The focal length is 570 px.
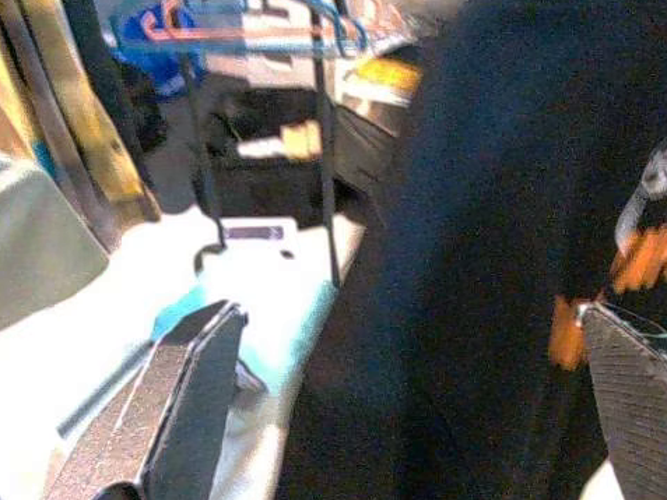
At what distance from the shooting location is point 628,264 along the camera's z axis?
0.870 feet

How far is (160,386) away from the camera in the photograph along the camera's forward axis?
0.08m

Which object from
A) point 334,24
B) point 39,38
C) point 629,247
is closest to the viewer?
point 629,247

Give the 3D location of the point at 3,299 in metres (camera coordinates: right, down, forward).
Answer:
(-0.226, 0.034, 0.403)

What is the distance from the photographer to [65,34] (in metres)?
0.54

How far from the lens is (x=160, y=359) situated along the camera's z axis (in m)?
0.09

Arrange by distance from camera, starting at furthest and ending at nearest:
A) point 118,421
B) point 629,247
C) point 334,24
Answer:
1. point 334,24
2. point 629,247
3. point 118,421

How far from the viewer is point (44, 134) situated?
0.56 m

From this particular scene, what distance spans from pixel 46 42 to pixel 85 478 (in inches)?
21.98

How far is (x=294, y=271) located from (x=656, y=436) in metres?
1.09

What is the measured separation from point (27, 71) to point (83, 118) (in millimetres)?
63

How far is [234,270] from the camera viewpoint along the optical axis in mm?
1147

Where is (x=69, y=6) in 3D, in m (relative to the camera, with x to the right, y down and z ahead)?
(-0.250, -0.232, 0.553)

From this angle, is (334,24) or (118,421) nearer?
(118,421)

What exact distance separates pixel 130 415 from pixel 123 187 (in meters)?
0.58

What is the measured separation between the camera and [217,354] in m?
0.10

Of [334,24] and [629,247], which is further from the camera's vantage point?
[334,24]

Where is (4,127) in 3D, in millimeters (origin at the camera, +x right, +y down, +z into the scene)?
(-301, -113, 539)

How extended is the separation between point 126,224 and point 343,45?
35.2cm

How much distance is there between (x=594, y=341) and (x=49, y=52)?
0.57 metres

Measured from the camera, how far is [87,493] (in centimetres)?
6.9

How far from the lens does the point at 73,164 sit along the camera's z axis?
58.0 centimetres
